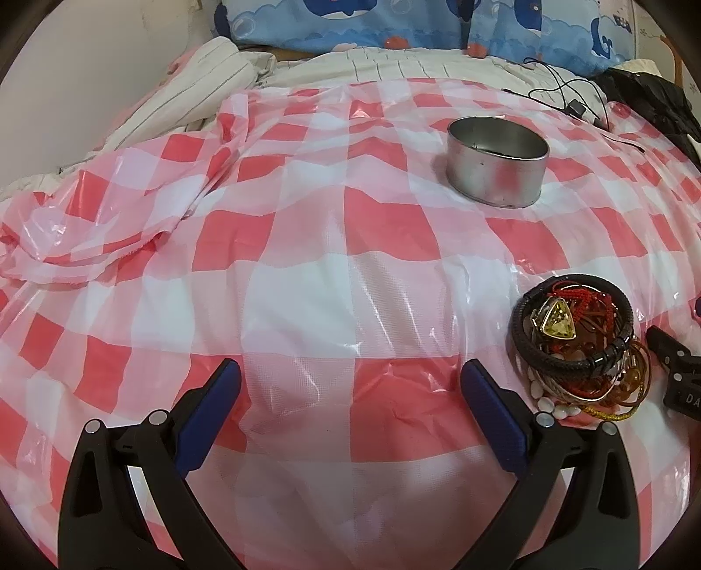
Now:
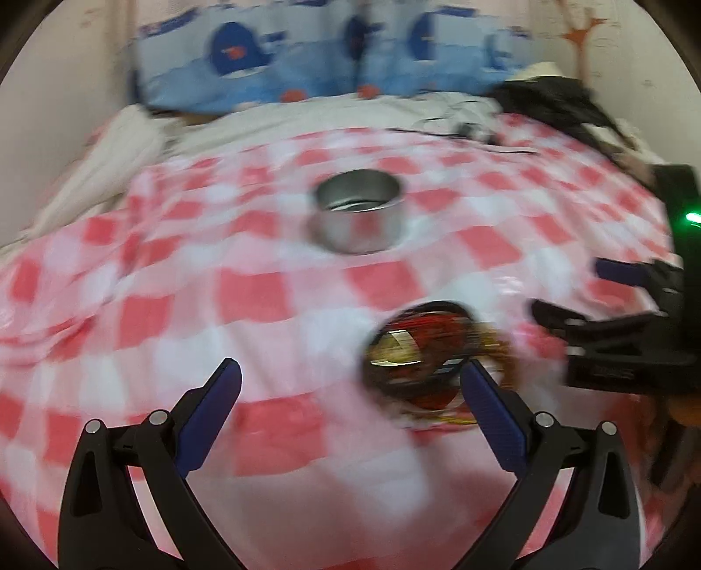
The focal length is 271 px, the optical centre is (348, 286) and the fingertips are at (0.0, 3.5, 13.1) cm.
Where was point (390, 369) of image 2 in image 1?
[547, 342]
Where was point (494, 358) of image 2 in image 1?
[636, 355]
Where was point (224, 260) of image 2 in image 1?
[346, 181]
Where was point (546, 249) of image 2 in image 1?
[663, 253]
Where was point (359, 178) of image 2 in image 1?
[497, 125]
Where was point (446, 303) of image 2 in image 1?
[600, 280]
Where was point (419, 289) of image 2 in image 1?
[563, 259]
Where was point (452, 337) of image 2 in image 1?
[605, 319]
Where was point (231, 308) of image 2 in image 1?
[361, 235]
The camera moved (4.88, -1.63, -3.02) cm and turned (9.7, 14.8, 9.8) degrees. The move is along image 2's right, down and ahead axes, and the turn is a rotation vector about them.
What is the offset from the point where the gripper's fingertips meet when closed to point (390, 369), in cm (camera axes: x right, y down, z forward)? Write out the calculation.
Same point in image 1: (547, 342)
Lens distortion: too large to triangulate
Depth: about 14.6 cm
Right of the camera: about 2.3 cm
Down from the camera: about 4.7 cm
From the fingertips = (right, down, depth) - fingertips = (2.3, 4.7, 14.6) - (0.0, 3.5, 13.1) = (2.3, 1.2, 1.5) cm
Between the fingers? maybe
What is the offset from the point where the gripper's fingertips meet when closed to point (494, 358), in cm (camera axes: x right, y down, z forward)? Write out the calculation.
Same point in image 1: (636, 355)
Lens distortion: too large to triangulate
Depth: about 13.9 cm
Right of the camera: about 8.6 cm
Down from the camera: about 4.3 cm
From the fingertips = (right, down, depth) - fingertips = (8.6, 4.3, 13.9) - (0.0, 3.5, 13.1) = (8.6, 0.8, 0.8) cm
Between the fingers? no
